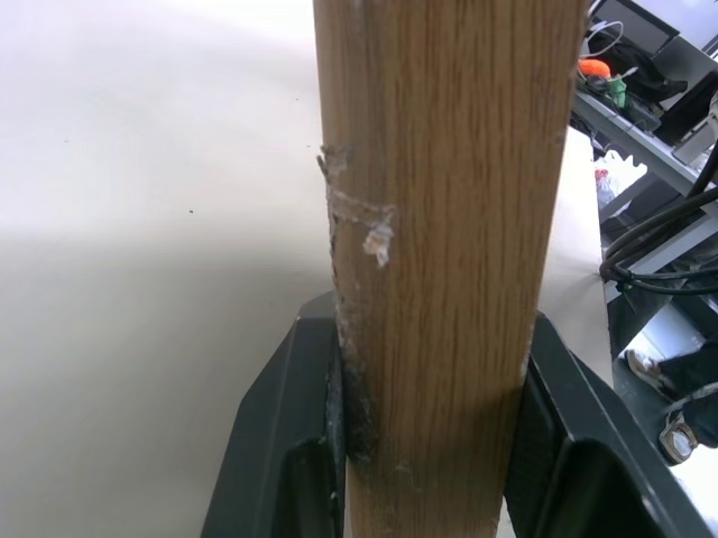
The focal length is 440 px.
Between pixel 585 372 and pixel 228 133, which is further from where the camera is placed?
pixel 228 133

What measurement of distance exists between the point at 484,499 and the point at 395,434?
0.02 meters

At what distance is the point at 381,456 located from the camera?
69mm

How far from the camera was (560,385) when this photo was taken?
62 mm

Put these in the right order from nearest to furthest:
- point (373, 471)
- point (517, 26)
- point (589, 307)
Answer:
point (517, 26)
point (373, 471)
point (589, 307)

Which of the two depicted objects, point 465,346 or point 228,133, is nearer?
point 465,346

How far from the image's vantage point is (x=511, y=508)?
0.07m

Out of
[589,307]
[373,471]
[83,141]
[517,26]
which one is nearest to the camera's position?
[517,26]

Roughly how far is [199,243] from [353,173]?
0.387ft

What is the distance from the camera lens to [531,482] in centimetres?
6.3

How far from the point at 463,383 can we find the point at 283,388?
0.085 ft

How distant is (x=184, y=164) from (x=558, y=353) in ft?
0.53

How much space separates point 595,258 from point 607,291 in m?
0.03

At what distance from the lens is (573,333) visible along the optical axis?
0.25 metres

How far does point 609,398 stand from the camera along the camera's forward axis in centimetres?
6.0

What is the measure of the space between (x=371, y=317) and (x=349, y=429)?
2.1 centimetres

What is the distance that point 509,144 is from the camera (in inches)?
2.11

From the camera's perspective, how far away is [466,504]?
7.3 cm

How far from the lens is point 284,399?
0.06m

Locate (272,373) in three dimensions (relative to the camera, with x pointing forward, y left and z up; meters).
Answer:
(0.066, 0.013, -0.015)

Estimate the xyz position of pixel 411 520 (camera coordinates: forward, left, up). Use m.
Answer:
(0.074, -0.009, -0.042)

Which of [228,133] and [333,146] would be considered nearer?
[333,146]

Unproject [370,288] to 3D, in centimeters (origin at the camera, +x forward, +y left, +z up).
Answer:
(6.0, -0.2, -0.2)
